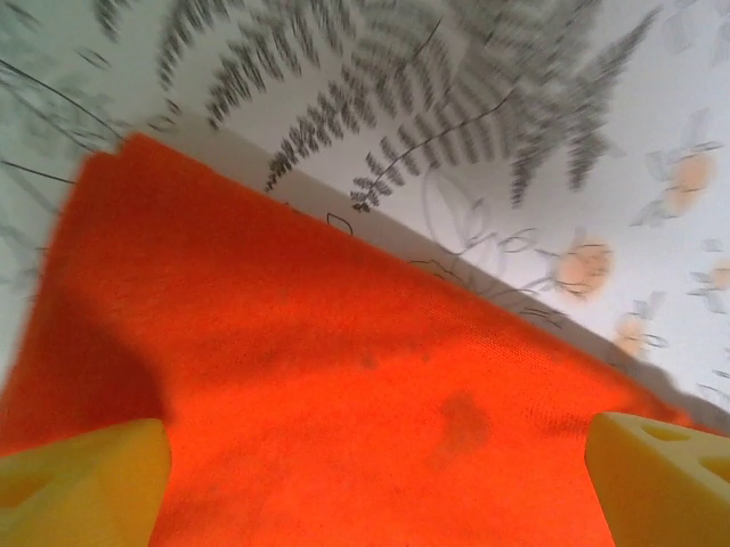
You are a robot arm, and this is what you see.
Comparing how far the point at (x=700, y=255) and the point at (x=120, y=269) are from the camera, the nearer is the point at (x=120, y=269).
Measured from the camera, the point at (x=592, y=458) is 3.7in away.
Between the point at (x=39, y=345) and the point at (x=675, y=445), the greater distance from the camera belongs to the point at (x=39, y=345).
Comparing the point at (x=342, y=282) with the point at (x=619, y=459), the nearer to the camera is the point at (x=619, y=459).
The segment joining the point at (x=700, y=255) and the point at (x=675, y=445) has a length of 3.9in.
